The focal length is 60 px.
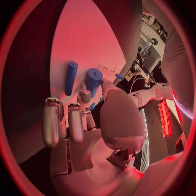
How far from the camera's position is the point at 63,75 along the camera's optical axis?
76 mm

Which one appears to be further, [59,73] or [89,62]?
[89,62]

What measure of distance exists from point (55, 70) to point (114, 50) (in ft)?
0.490

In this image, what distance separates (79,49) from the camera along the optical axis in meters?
0.067

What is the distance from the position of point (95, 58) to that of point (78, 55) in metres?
0.043

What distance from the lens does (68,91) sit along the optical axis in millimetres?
85

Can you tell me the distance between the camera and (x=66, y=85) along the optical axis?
0.079m

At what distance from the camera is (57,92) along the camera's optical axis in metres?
0.086

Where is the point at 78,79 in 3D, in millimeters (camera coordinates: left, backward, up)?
(38, -111, 31)

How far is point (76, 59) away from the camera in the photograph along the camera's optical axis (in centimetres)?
7.5

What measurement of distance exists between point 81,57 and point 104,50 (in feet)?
0.197

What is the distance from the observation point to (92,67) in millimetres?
119

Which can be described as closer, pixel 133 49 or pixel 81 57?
pixel 81 57

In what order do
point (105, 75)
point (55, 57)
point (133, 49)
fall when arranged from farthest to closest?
1. point (133, 49)
2. point (105, 75)
3. point (55, 57)

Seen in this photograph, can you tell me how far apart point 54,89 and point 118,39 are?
0.568 feet

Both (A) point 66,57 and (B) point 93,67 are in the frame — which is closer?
(A) point 66,57

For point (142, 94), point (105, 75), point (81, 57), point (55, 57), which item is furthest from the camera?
point (142, 94)

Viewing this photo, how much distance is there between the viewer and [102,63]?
5.34 inches

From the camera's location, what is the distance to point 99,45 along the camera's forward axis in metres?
0.087

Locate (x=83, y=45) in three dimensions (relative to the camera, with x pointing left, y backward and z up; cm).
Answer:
(2.0, -6.7, 6.2)

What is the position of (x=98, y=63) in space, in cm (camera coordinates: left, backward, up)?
(-0.3, -12.3, 6.6)

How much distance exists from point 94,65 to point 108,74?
0.225 feet

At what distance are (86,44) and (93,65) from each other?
4.8cm
